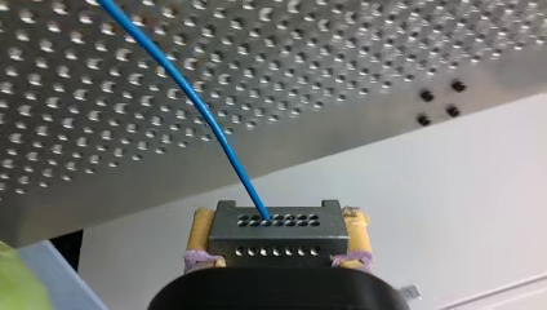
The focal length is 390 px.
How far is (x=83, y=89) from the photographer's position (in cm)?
27.3

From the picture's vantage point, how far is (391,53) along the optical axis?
0.31 m

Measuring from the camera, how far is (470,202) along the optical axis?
0.64 m

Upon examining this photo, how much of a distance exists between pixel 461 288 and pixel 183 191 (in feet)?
1.78

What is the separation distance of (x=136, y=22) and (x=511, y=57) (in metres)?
0.32

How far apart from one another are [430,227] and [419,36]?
1.383ft

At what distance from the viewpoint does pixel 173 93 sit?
0.29m

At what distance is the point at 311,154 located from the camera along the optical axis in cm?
37.5

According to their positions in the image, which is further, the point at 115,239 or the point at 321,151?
the point at 115,239

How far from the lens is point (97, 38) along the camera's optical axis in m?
0.25

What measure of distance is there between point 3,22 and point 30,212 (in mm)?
176

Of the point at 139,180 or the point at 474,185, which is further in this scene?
the point at 474,185

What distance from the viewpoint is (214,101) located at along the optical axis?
305mm

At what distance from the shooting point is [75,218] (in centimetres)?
36.0

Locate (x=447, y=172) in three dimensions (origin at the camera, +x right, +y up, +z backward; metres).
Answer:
(0.280, -0.011, -0.636)

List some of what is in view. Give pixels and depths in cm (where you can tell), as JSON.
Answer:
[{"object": "grey connector", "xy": [275, 224]}, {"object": "desk", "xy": [361, 58], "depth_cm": 31.3}]

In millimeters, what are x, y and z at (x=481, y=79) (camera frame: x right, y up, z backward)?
(189, 79, -357)

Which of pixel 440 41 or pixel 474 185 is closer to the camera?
pixel 440 41
